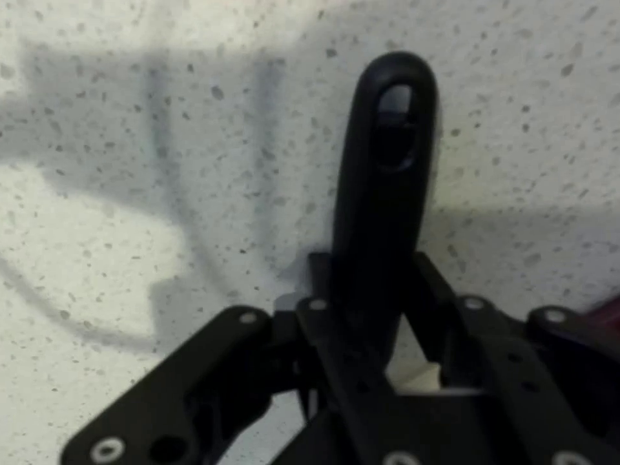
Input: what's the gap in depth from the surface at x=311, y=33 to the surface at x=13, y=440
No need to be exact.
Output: Approximately 7 centimetres.
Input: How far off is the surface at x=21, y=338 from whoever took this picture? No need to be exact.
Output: About 18 centimetres from the camera.
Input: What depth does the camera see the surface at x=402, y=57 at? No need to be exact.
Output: Approximately 13 centimetres.
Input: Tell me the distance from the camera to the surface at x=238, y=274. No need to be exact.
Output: Its depth is about 17 centimetres.
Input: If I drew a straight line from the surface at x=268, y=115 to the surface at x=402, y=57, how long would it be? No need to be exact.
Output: Looks like 4 centimetres.
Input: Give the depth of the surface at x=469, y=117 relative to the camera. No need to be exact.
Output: The camera is 15 centimetres from the surface at x=469, y=117.
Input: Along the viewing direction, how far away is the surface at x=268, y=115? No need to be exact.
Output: It's about 15 centimetres away.
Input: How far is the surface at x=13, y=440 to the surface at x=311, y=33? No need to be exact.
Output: Close to 22 centimetres.
